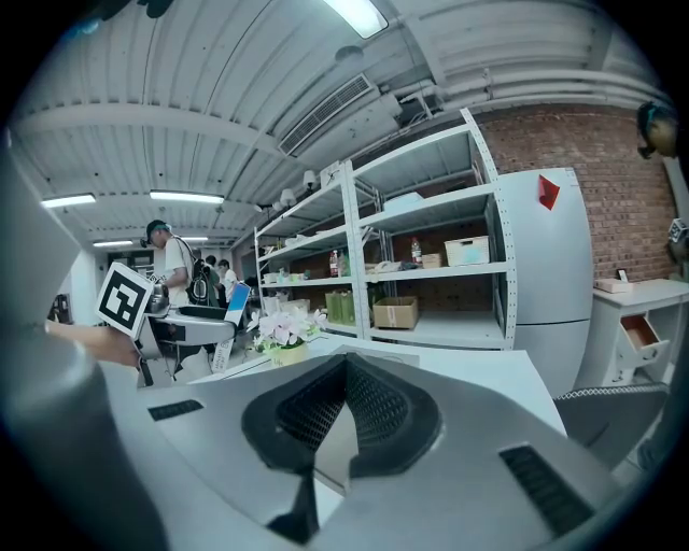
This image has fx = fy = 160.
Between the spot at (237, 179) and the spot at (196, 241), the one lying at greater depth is the spot at (196, 241).
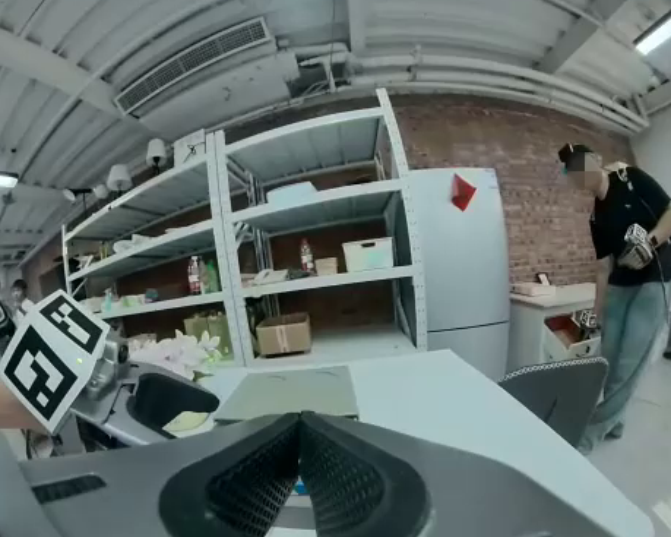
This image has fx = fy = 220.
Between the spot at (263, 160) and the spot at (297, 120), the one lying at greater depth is the spot at (297, 120).
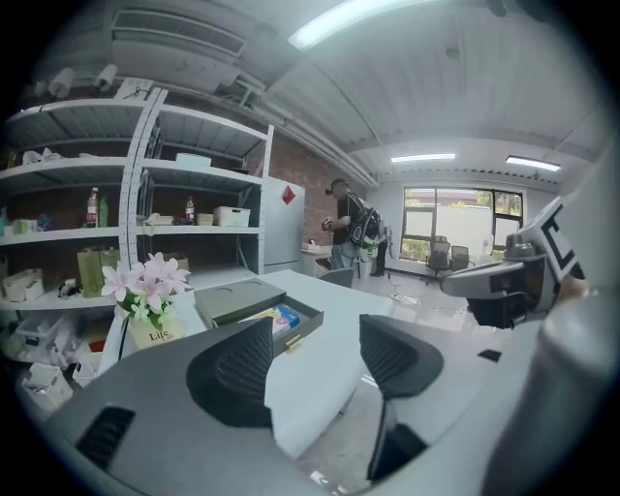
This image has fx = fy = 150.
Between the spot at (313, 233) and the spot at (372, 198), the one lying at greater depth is the spot at (372, 198).
